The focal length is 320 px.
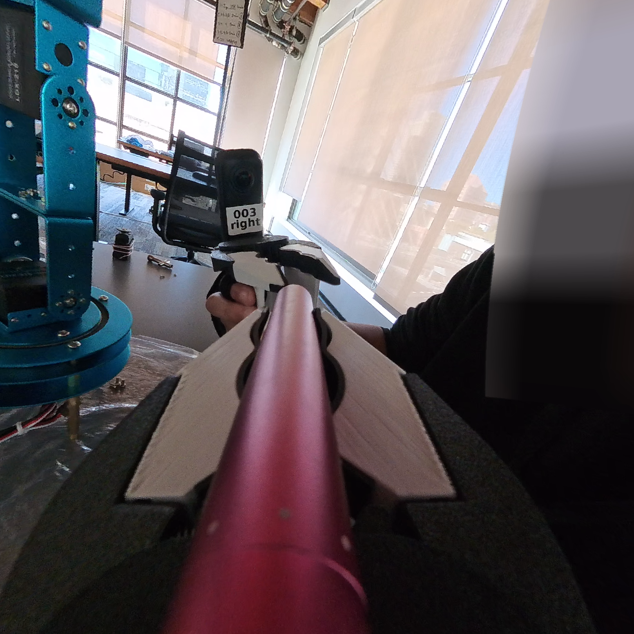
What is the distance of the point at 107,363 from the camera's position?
0.195 metres

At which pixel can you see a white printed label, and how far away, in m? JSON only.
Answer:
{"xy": [245, 218], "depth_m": 0.332}

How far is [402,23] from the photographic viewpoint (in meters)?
2.962

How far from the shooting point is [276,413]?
0.064m

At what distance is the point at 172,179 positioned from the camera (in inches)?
76.55

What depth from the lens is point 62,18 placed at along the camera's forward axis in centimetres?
14.5

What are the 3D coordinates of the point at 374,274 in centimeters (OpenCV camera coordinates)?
(47.1, -33.8, 272.6)

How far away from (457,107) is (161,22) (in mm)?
5031

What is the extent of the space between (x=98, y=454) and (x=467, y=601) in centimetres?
7.4

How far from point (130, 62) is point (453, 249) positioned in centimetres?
568.0

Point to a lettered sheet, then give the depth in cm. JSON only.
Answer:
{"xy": [232, 9], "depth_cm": 211.5}

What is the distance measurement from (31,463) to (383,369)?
22.5 centimetres

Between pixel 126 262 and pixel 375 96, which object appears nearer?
pixel 126 262

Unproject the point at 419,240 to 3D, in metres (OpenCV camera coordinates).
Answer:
(0.701, -0.515, 2.295)

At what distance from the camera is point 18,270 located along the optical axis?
183 millimetres

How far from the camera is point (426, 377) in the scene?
39.4 centimetres

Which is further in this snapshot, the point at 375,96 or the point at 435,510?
the point at 375,96

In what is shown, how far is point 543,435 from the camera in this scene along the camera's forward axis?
0.270m

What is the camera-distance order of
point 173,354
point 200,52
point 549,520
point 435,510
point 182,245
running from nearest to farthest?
point 435,510 < point 549,520 < point 173,354 < point 182,245 < point 200,52
